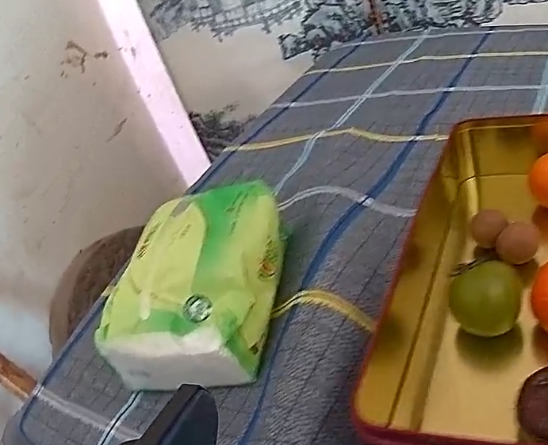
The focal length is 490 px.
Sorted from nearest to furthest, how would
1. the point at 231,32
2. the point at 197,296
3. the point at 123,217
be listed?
the point at 197,296 → the point at 231,32 → the point at 123,217

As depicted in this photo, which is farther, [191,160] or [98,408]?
[191,160]

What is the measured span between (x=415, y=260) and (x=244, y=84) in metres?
0.842

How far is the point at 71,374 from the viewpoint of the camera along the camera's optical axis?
0.345 meters

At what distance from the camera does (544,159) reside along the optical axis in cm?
27.0

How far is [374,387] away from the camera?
0.621 feet

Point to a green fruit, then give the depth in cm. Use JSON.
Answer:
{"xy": [486, 299], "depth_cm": 21.2}

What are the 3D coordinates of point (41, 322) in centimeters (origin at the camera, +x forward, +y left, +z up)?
(89.0, 47.7, -18.4)

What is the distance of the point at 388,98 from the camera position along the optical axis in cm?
52.3

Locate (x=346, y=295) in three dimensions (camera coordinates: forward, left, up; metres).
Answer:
(0.268, -0.040, -0.041)

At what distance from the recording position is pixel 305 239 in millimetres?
339

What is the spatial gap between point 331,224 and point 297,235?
3.9 cm

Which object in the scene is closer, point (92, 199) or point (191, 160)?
point (92, 199)

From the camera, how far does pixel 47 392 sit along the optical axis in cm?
34.0

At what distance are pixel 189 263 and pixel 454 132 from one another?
192 millimetres

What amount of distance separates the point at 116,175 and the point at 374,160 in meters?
0.794

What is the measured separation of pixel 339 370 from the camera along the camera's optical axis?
0.750 ft

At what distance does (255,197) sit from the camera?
0.334 metres
